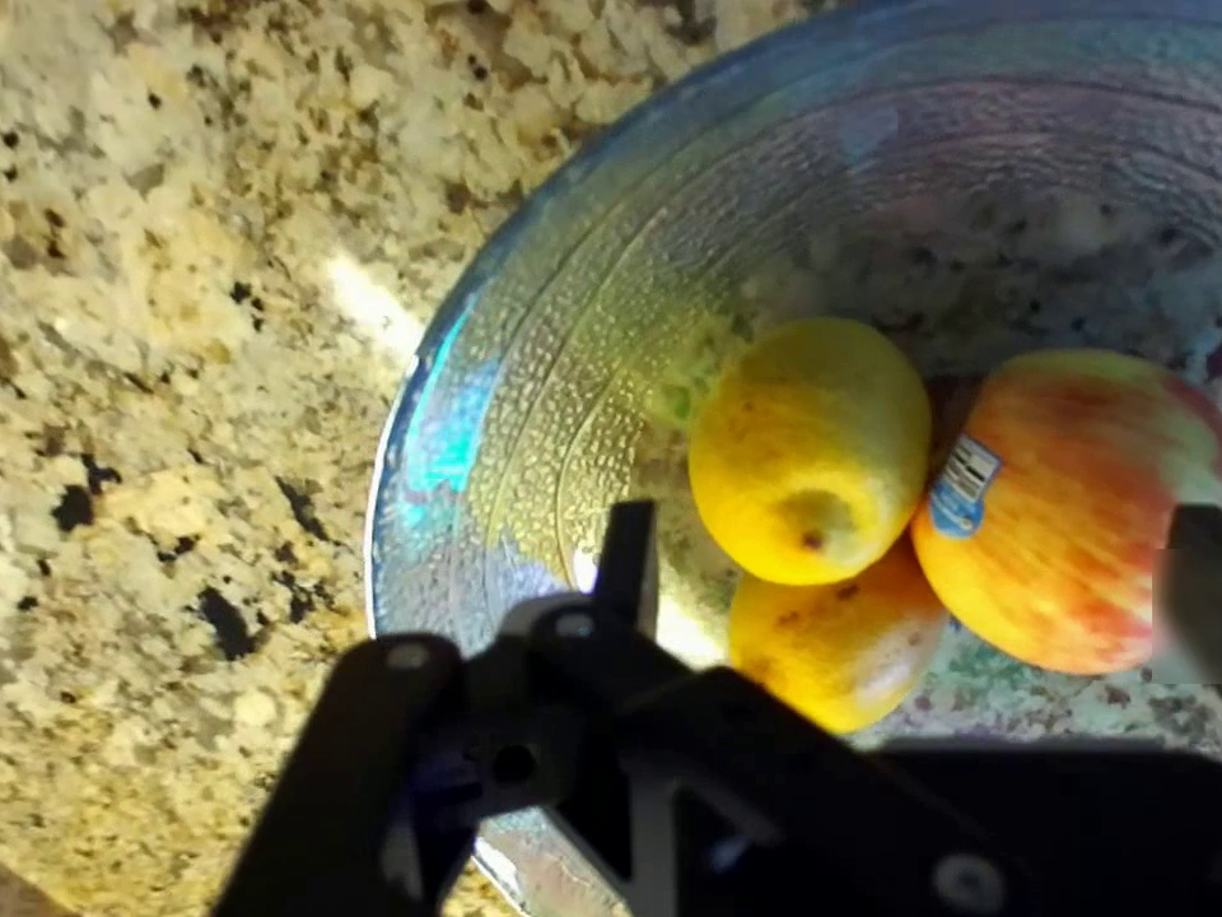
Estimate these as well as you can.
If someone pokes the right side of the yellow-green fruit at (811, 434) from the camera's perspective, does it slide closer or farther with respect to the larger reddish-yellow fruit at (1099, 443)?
farther

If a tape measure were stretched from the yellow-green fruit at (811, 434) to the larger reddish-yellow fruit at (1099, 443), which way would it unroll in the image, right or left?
right

